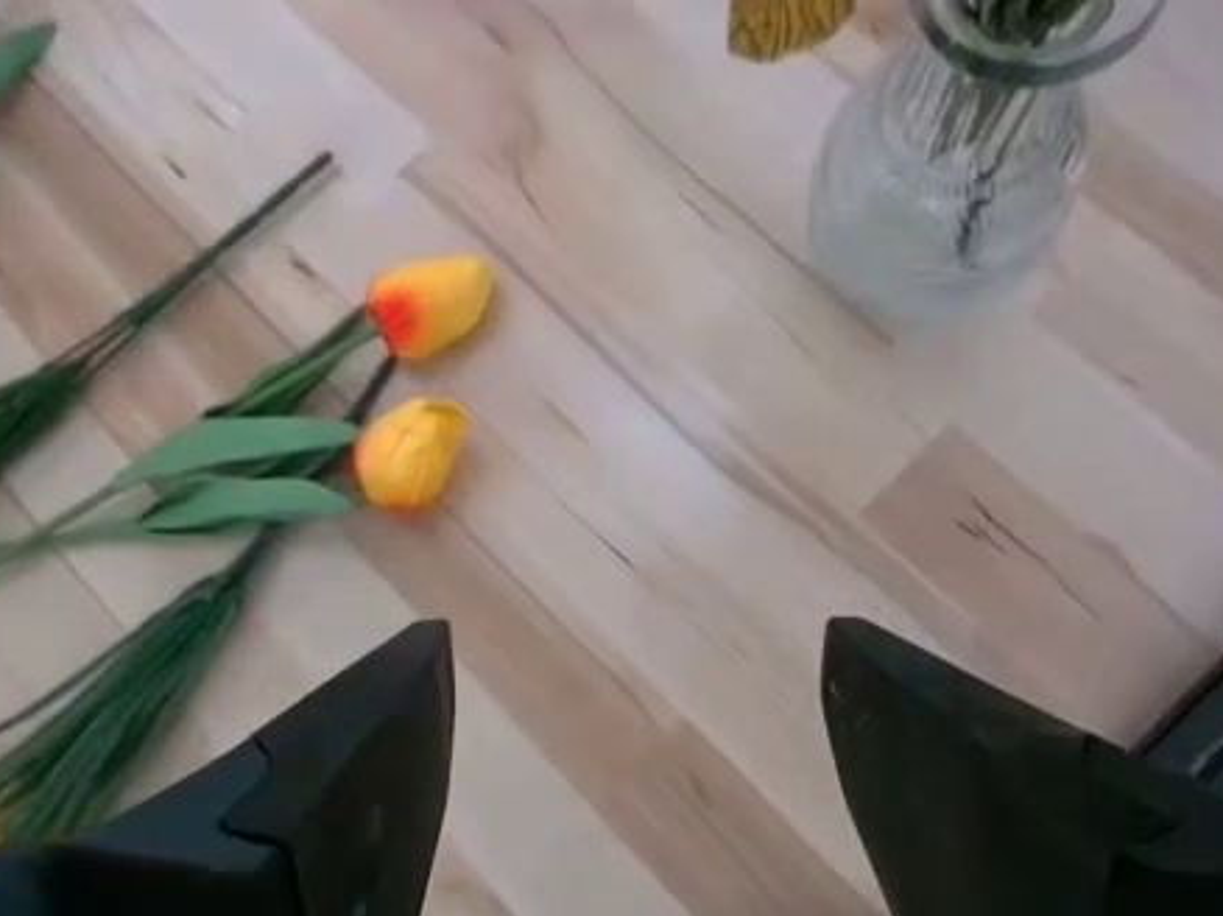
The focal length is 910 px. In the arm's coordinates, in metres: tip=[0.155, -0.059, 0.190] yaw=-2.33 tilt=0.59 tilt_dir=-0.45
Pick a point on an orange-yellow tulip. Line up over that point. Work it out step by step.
Orange-yellow tulip: pixel (406, 451)
Where the gripper would land: (707, 677)
Offset right in the image ~ -0.093 m
Offset up in the image ~ 0.073 m
Image right, in the arm's axes = (cos(yaw), sin(yaw)) = (cos(-2.33), sin(-2.33)) = (-0.688, -0.725)
Image up, in the arm's axes = (-sin(yaw), cos(yaw)) = (0.725, -0.688)
Move = offset right * image right + offset up * image up = -0.093 * (-0.688, -0.725) + 0.073 * (0.725, -0.688) = (0.117, 0.017) m
New position = tip + move = (0.155, -0.059) + (0.117, 0.017) = (0.272, -0.042) m
Length of the move = sqrt(0.117**2 + 0.017**2) = 0.118 m
Lined up to begin with (within 0.02 m)? 0.118 >= 0.02, so no
